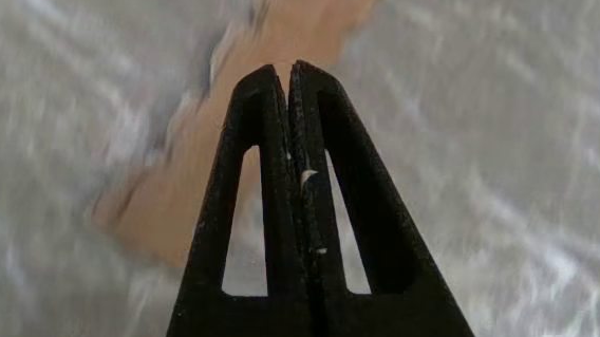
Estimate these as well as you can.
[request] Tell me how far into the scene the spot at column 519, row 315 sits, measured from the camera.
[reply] 18.8 cm
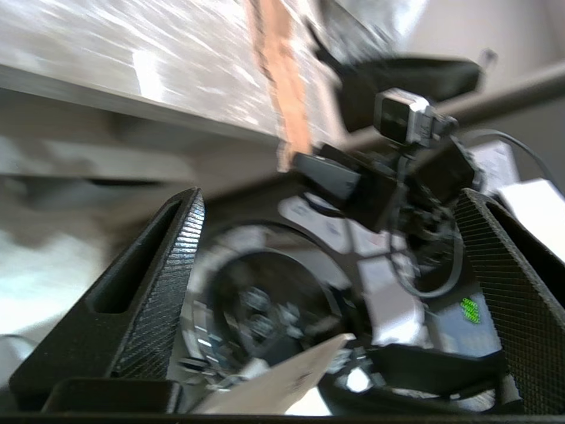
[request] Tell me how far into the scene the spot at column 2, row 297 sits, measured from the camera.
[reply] 106.2 cm
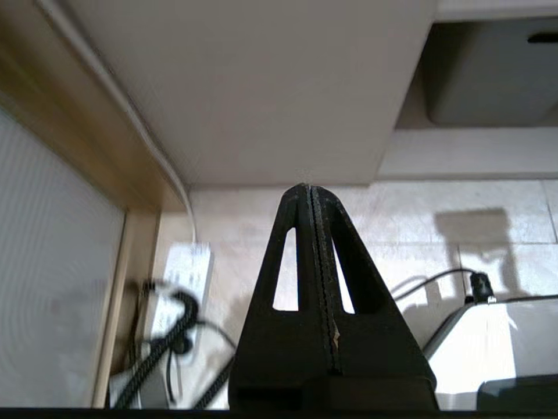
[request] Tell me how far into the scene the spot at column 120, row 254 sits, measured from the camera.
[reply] 73.0 cm
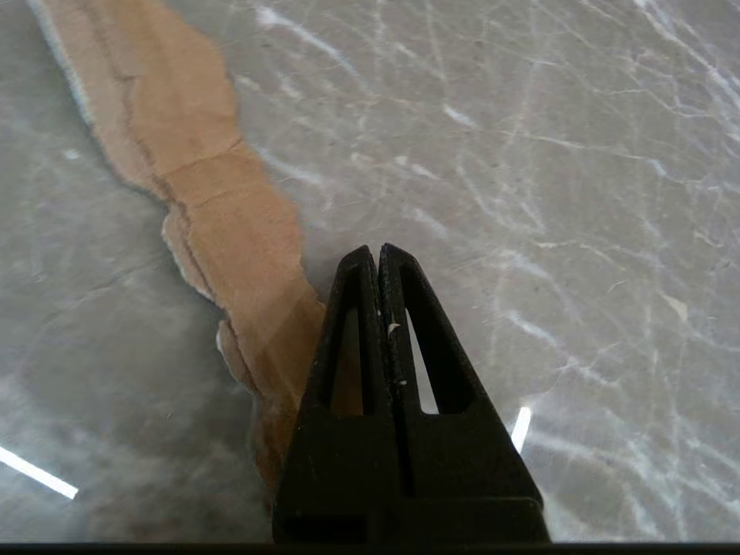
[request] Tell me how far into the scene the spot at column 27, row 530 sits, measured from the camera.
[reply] 8.2 cm
